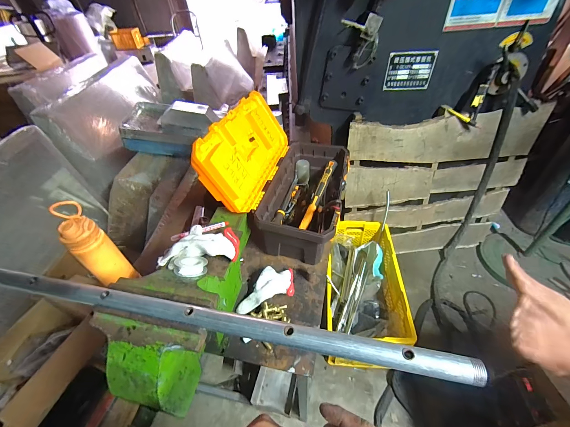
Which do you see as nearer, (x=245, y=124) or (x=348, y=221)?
(x=245, y=124)

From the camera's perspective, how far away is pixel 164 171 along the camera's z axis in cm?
153.3

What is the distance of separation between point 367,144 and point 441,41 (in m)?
0.478

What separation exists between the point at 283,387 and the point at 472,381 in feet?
3.332

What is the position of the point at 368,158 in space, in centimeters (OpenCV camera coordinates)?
(42.1, -27.5, 132.1)

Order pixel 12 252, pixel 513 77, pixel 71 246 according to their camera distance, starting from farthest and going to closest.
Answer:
pixel 12 252 > pixel 513 77 > pixel 71 246

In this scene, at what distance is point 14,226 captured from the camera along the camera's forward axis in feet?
4.411

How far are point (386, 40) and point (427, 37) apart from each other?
16.4cm

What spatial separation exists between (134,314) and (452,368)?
1.533ft

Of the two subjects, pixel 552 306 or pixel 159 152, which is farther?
pixel 159 152

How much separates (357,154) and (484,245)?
1144 mm

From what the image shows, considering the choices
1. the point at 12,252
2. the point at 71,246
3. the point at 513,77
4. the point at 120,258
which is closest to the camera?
the point at 71,246

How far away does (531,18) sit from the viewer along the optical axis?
100.9 cm

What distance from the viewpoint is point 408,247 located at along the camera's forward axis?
1660 mm

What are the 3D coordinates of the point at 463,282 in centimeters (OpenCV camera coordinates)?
(108.0, 41.7, 158.8)

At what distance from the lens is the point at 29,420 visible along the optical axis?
86.2cm

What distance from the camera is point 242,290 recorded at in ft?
2.284

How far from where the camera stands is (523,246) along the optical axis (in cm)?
168.0

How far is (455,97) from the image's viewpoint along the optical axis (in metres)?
1.226

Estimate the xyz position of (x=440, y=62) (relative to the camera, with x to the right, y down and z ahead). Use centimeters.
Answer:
(66.3, -64.3, 111.7)

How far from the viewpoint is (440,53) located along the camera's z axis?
3.589 feet

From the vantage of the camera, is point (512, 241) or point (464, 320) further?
point (512, 241)

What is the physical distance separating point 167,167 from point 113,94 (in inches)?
49.85
